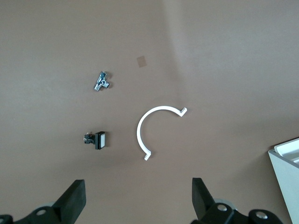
Input: To aim at the tiny metallic fitting at (101,81), where should the TCP go, across and up or down, in millimeters?
Output: 138 left, then 126 up
Input: Is the pointing axis of your fingers within 20 millimeters of the white curved plastic strip at (139,129)? Reply YES or NO.
Output: NO
Input: Approach-axis distance from fingertips to the white curved plastic strip at (139,129), please. Answer in millimeters. Number only.
Output: 385
Input: How far off is the tiny metallic fitting at (101,81) from whoever took this picture, in millimeters? Number only.
Output: 536
